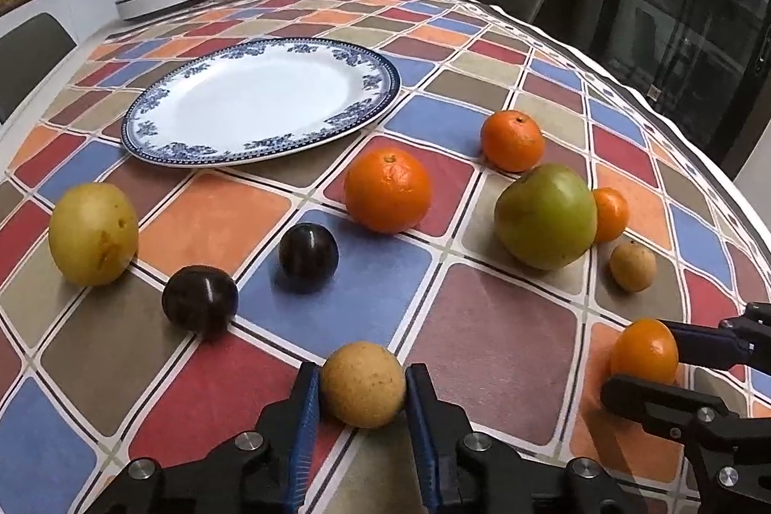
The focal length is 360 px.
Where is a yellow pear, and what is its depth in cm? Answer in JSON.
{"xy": [93, 233], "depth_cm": 12.1}
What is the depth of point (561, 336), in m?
0.142
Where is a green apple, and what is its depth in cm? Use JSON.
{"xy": [546, 216], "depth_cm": 13.2}
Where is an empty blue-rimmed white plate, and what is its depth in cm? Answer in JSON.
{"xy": [308, 141], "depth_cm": 19.0}
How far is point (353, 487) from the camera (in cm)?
10.8
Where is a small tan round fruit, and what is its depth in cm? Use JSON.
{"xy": [362, 384], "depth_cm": 10.5}
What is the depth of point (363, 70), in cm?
26.0
